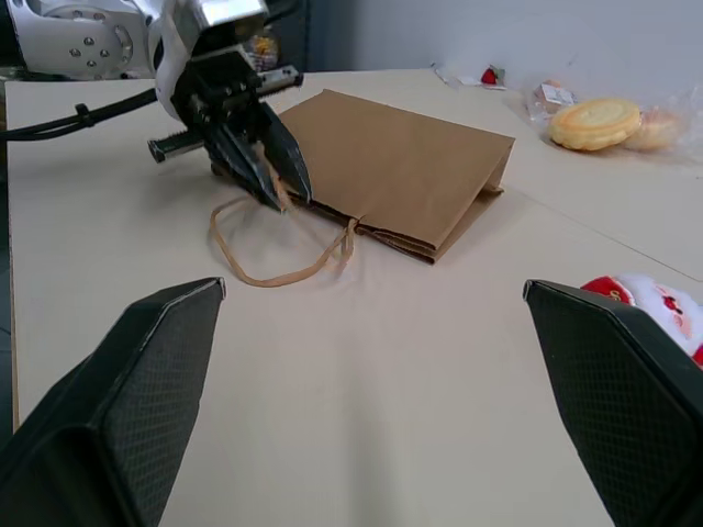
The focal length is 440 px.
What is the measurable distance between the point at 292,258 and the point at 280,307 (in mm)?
51

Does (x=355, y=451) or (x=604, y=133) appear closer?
(x=355, y=451)

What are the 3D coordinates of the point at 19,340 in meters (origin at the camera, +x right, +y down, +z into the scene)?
(-0.166, 0.040, 0.219)

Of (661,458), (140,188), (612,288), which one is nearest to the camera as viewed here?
(661,458)

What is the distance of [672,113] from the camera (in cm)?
57.7

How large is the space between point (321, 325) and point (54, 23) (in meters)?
0.24

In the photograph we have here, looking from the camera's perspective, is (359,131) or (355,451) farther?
(359,131)

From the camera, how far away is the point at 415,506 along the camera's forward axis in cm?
16.7

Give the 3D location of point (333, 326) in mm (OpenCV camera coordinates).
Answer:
(-8, 37, 249)

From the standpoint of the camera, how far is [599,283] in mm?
248

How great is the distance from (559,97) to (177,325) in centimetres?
72.7

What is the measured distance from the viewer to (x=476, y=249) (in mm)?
332

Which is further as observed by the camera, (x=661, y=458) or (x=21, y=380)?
(x=21, y=380)

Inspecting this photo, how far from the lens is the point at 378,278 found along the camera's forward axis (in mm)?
290

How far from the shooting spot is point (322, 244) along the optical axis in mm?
315

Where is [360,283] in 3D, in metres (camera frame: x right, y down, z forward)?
(0.009, 0.014, 0.283)

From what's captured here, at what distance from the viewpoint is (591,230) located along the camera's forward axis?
376 mm

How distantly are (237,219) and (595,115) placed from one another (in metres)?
0.47

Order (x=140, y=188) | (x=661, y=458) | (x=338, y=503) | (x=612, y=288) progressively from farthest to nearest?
1. (x=140, y=188)
2. (x=612, y=288)
3. (x=338, y=503)
4. (x=661, y=458)

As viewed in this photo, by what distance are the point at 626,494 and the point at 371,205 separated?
10.60 inches

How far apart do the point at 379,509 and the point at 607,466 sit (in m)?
0.12

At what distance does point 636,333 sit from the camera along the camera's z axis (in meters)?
0.07

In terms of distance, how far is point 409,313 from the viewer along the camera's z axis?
0.26m
